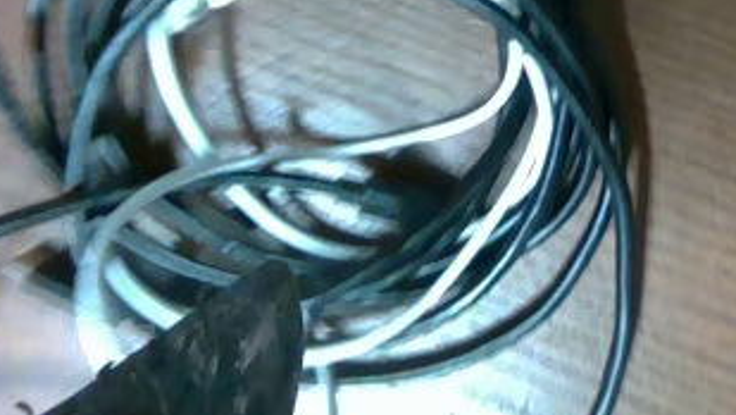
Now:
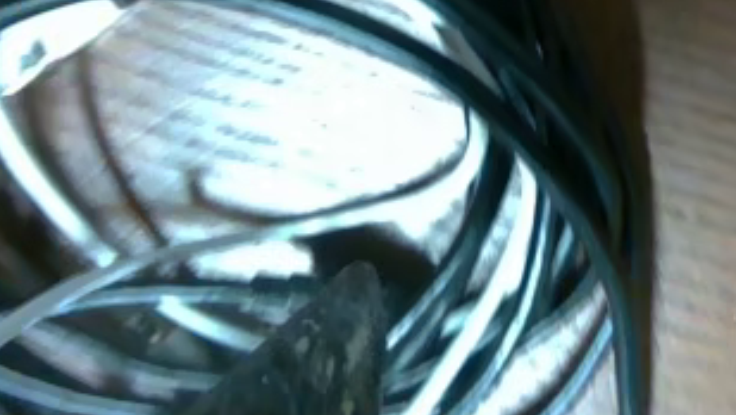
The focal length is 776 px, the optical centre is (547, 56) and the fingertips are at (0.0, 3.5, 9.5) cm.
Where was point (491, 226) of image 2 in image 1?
[509, 150]
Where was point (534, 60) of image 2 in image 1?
[562, 28]
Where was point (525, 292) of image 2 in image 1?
[533, 201]
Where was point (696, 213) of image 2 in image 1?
[682, 155]
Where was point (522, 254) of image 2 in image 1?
[535, 165]
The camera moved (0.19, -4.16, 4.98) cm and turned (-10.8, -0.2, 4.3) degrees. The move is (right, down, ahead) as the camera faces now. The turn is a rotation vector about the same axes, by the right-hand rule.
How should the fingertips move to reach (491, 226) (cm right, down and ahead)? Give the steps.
Same point in image 1: (509, 150)
Lens distortion: small
Without the rotation = (509, 150) rotated by (10.8, 0.2, -4.3) degrees = (514, 6)
Shift in y = 6 - 226 = -220 px
Pixels from centre = 6 - 56 = -50 px
Depth = (focal length * move down - pixels from centre * move ahead) / shift = (776 * (-4.16) - (-50) * 4.98) / (-220) = (-3228.16 - (-249)) / (-220) = -2979.16 / (-220) = 13.5 cm
Right of the camera = (x - centre x) * depth / focal length = (491 - 547) * 13.5 / 776 = -1.0 cm
Down from the camera = (y - centre y) * depth / focal length = (226 - 56) * 13.5 / 776 = 3.0 cm
Offset = (right, down, depth) - fingertips = (-1.0, 3.0, 13.5) - (0.0, 3.5, 9.5) = (-1.0, -0.5, 4.0) cm
Would the fingertips close on that exact spot? no
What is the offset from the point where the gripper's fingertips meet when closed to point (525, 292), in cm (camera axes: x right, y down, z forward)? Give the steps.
Same point in image 1: (533, 201)
Lens distortion: small
Without the rotation = (533, 201) rotated by (10.8, 0.2, -4.3) degrees = (541, 54)
Shift in y = 54 - 292 = -238 px
Pixels from centre = 54 - 56 = -2 px
Depth = (focal length * move down - pixels from centre * move ahead) / shift = (776 * (-4.16) - (-2) * 4.98) / (-238) = (-3228.16 - (-9.96)) / (-238) = -3218.2 / (-238) = 13.5 cm
Right of the camera = (x - centre x) * depth / focal length = (525 - 547) * 13.5 / 776 = -0.4 cm
Down from the camera = (y - centre y) * depth / focal length = (292 - 56) * 13.5 / 776 = 4.1 cm
Offset = (right, down, depth) - fingertips = (-0.4, 4.1, 13.5) - (0.0, 3.5, 9.5) = (-0.4, 0.6, 4.0) cm
Would the fingertips close on that exact spot? no
